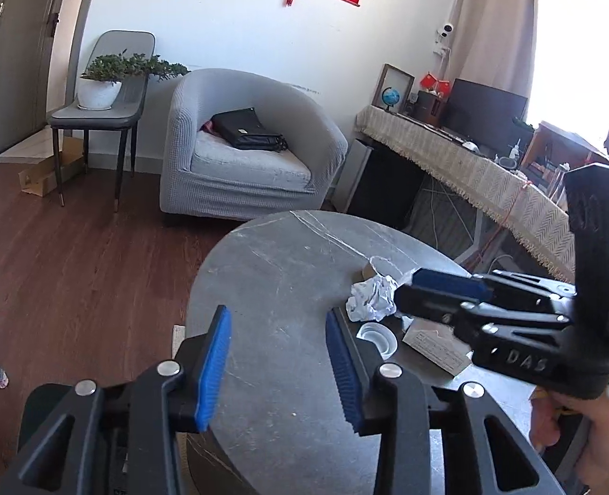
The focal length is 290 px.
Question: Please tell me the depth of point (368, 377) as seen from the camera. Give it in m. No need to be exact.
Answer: Looks like 0.08 m.

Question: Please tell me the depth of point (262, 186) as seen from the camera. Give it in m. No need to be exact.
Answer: Looks like 1.07 m.

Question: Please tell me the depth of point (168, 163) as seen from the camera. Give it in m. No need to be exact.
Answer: Looks like 0.91 m.

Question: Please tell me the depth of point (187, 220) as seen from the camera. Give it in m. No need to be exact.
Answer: Looks like 1.21 m.

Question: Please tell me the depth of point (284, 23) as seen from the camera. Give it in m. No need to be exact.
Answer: Looks like 1.20 m.

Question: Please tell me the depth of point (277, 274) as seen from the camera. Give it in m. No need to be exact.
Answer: Looks like 0.30 m.

